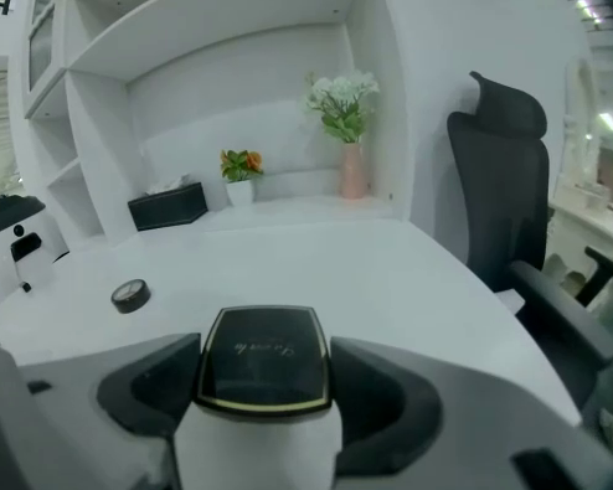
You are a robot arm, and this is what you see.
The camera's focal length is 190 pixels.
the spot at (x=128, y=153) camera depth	37.9 cm
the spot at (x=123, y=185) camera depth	37.1 cm
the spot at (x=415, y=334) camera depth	14.0 cm
